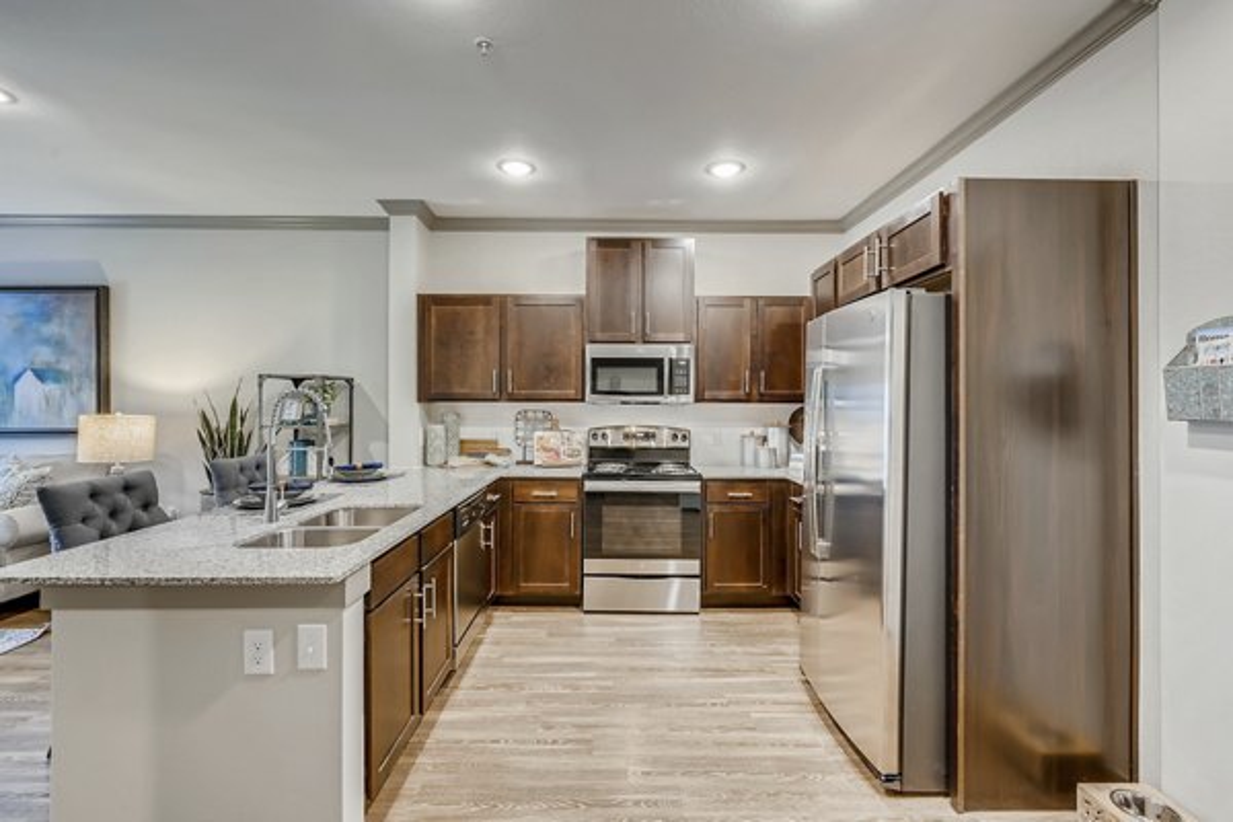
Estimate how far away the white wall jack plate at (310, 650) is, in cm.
172.7
